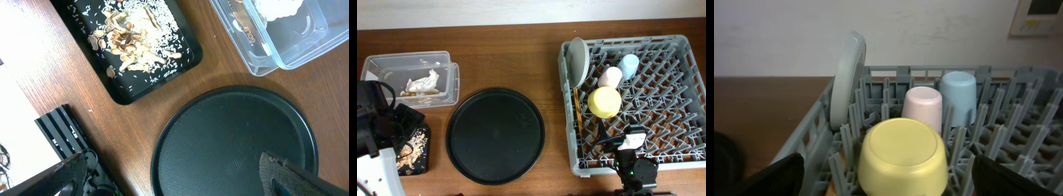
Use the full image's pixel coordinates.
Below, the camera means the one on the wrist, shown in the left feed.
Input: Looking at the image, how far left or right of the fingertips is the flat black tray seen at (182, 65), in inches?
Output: Right 0.6 inches
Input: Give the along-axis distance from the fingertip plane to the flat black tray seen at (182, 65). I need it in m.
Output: Approximately 0.281 metres
